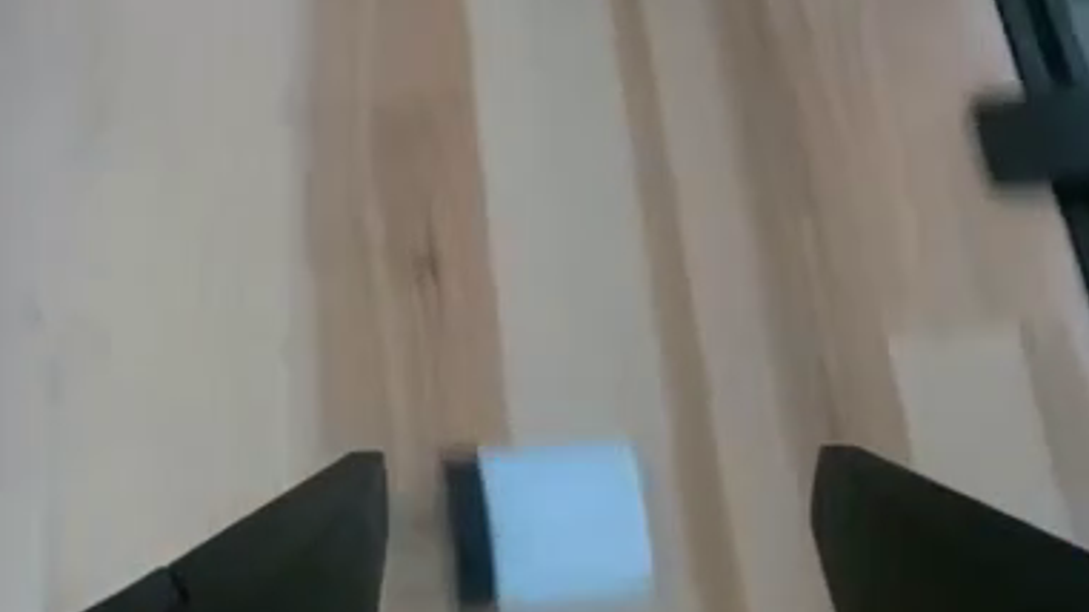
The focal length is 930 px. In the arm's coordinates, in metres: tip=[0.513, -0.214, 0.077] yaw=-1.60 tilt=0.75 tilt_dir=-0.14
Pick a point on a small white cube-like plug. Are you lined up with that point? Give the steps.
Small white cube-like plug: pixel (553, 521)
Going straight down, the gripper lands at: (558, 561)
Error right in the picture ≈ -0.001 m
Error up in the picture ≈ 0.007 m
Picture right, in the arm's axes = (cos(yaw), sin(yaw)) = (cos(-1.60), sin(-1.60)) = (-0.029, -1.000)
Picture up, in the arm's axes = (-sin(yaw), cos(yaw)) = (1.000, -0.029)
Move = error right × picture right + error up × picture up = -0.001 × (-0.029, -1.000) + 0.007 × (1.000, -0.029) = (0.007, 0.001) m
Goal = tip + move = (0.513, -0.214) + (0.007, 0.001) = (0.520, -0.213) m
Distance to move = √(0.007² + 0.001²) = 0.007 m
Lined up (within 0.02 m)? 0.007 < 0.02, so yes
